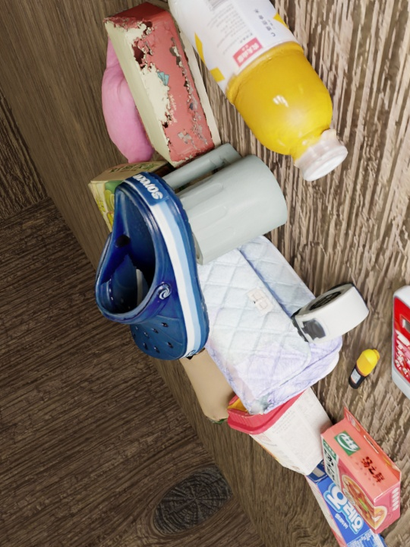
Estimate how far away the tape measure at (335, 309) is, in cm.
66.0
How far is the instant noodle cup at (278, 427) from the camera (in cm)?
96.8
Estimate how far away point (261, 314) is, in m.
0.749
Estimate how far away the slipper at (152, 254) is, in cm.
69.7
